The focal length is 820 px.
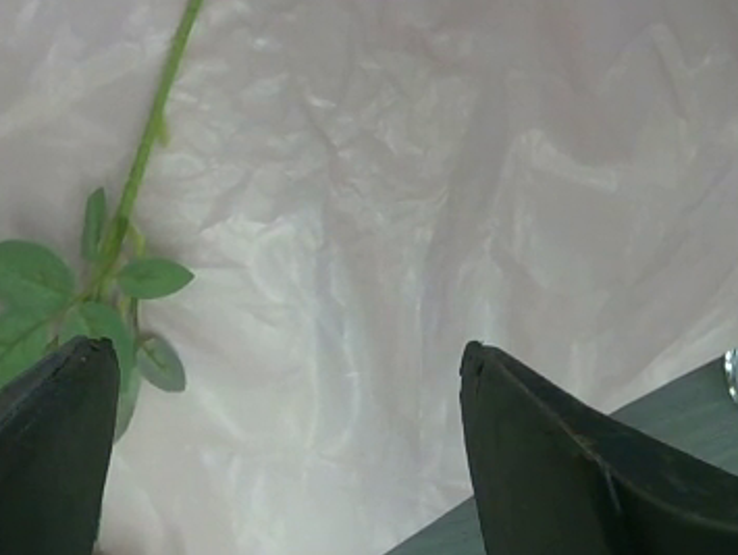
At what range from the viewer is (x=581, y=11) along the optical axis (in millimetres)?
410

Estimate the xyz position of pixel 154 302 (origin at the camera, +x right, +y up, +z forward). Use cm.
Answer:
(-9.9, -1.2, 37.2)

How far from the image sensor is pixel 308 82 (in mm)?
387

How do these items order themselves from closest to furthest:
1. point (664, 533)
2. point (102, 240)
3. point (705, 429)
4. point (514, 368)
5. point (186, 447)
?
point (664, 533)
point (514, 368)
point (102, 240)
point (186, 447)
point (705, 429)

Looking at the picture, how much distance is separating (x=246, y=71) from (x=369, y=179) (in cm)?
7.8

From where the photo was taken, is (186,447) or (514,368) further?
(186,447)

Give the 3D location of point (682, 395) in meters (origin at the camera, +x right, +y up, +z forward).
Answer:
(0.171, -0.065, 0.462)

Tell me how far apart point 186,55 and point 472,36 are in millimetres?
141

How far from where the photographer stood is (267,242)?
15.23 inches

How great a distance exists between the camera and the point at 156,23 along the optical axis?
36.4 cm

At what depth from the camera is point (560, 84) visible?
0.411 metres

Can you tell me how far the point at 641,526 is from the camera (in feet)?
0.251

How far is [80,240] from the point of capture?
360mm

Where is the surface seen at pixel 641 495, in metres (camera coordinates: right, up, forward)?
(0.026, -0.021, 0.080)

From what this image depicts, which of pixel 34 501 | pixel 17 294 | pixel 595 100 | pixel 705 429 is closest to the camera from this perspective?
pixel 34 501

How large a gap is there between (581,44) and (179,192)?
211mm

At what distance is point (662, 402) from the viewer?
1.503ft

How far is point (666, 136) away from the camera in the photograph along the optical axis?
415mm

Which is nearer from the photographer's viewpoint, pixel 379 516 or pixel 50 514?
pixel 50 514

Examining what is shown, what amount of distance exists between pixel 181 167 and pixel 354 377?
0.131 metres

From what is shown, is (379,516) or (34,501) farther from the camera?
(379,516)

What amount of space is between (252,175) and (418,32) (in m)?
0.109

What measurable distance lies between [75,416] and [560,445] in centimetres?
7.0
